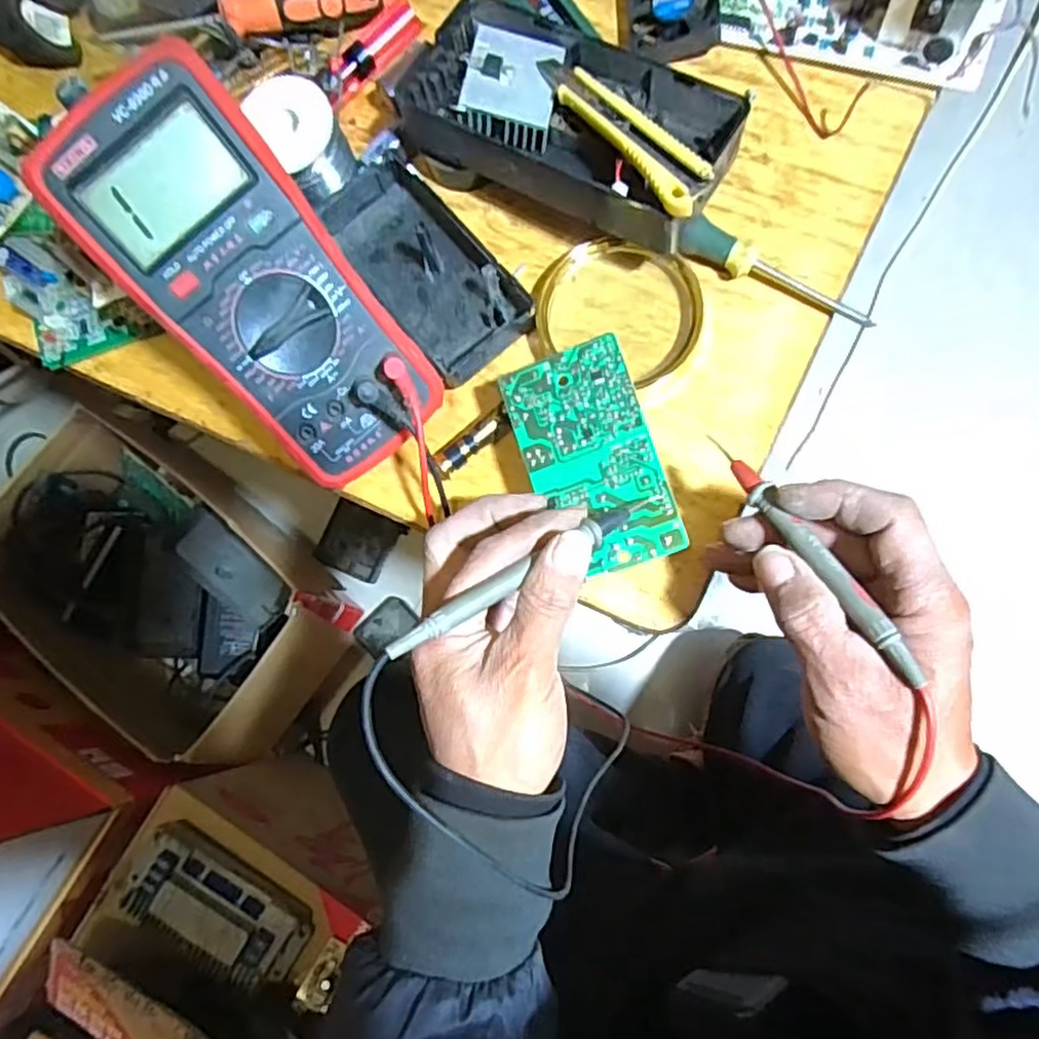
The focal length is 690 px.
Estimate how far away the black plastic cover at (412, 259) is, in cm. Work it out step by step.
Opposite edges: (357, 167), (504, 351)
Actual span ≈ 13.2 cm
Span in the image = sqrt((504 - 357)^2 + (351 - 167)^2) = 236 px
Distance from the camera = focal length * actual span / span in the image = 690 * 13.2 / 236 = 38.6 cm
